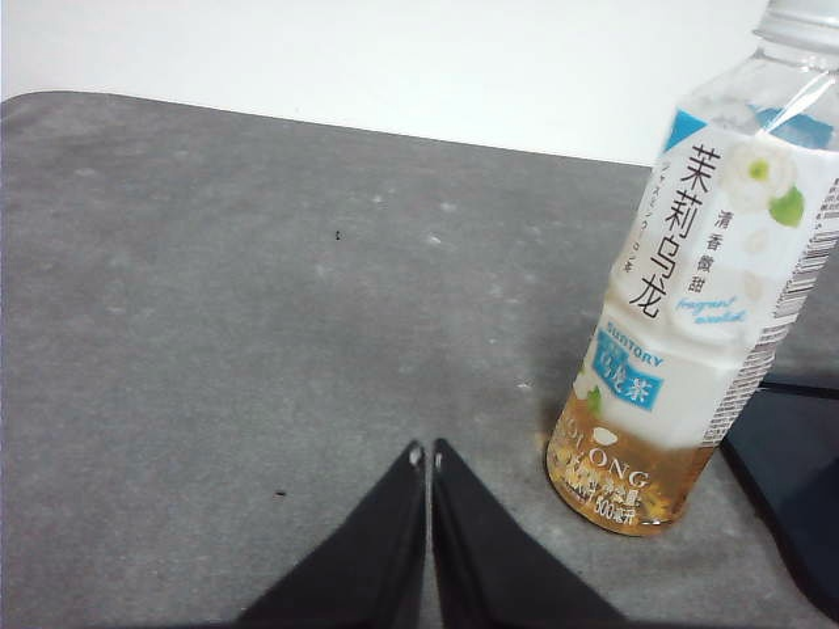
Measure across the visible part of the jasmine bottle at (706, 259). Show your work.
Real size ≈ 5.9 cm
Edges: (631, 228), (805, 300)
Size in pixels = √((805 − 631)² + (300 − 228)²) = 188 px
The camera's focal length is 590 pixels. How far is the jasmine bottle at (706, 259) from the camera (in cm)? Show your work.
Distance from the camera = focal length × real size ÷ size in pixels = 590 × 5.9 ÷ 188 = 18.5 cm
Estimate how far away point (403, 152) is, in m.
0.650
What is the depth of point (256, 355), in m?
0.328
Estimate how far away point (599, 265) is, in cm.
48.0
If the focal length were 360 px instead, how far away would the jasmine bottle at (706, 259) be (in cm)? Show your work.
Distance from the camera = focal length × real size ÷ size in pixels = 360 × 5.9 ÷ 188 = 11.3 cm
